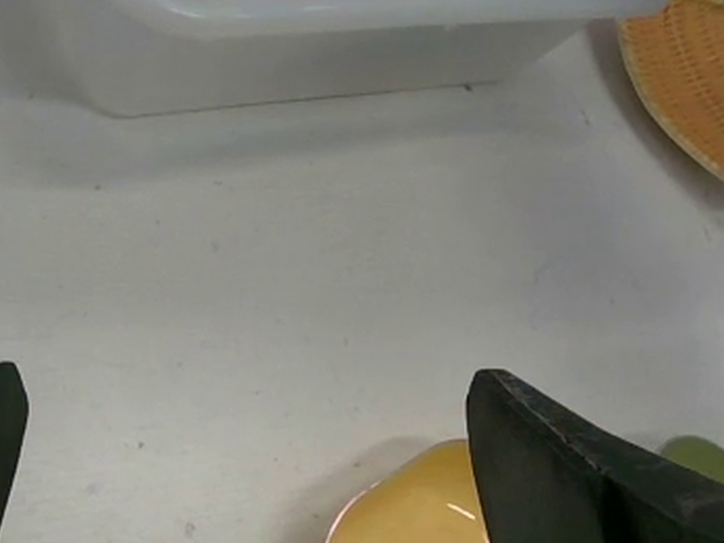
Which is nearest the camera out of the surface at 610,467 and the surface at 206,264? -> the surface at 610,467
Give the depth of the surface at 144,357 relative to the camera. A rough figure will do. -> approx. 39 centimetres
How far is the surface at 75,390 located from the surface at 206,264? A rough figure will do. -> approx. 10 centimetres
